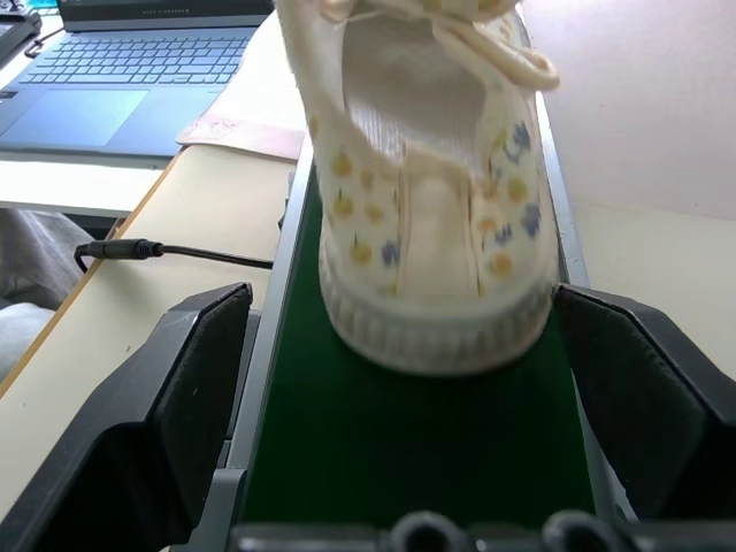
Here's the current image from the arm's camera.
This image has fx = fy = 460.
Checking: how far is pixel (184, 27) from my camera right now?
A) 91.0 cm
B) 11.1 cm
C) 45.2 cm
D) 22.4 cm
C)
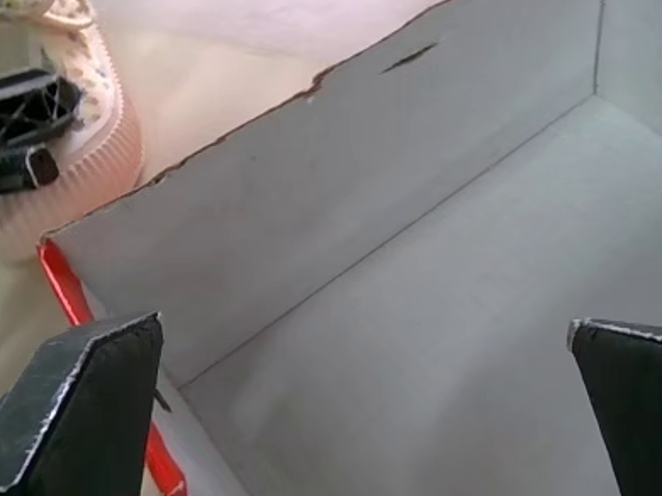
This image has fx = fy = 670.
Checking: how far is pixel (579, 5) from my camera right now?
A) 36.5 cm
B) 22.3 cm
B)
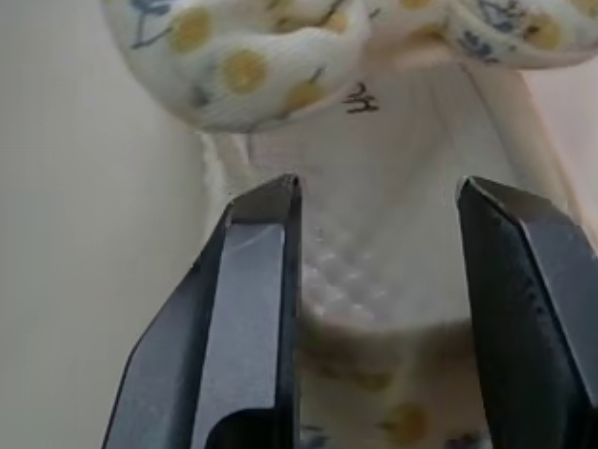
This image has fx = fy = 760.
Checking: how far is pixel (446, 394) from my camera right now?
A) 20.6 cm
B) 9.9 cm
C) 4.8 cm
B)
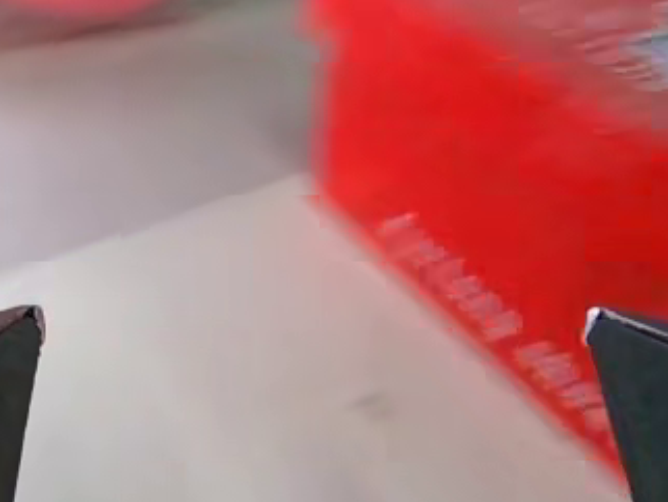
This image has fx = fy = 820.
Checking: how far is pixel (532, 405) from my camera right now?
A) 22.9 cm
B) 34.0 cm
A)
